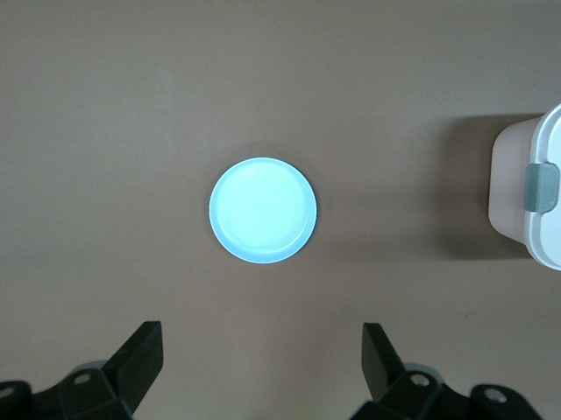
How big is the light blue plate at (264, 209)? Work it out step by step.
Actual size ≈ 18.5 cm
Edge pixels: (209, 210), (316, 210)
Size in the image = 316 - 209 = 107 px
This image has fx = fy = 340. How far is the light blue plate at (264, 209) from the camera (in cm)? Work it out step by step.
Depth = focal length · actual size / size in the image = 340 · 18.5 / 107 = 58.8 cm
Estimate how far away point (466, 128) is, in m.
0.585
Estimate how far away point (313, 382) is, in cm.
66.2
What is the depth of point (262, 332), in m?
0.644
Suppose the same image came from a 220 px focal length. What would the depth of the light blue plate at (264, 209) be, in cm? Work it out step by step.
Depth = focal length · actual size / size in the image = 220 · 18.5 / 107 = 38.0 cm
